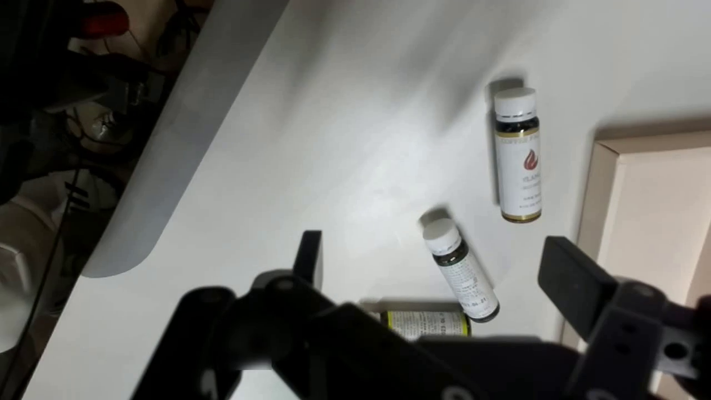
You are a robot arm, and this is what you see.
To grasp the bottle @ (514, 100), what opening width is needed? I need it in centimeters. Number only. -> 2.4
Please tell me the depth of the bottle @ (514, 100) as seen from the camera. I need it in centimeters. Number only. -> 22.1
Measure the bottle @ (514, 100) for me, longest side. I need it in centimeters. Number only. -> 8.1
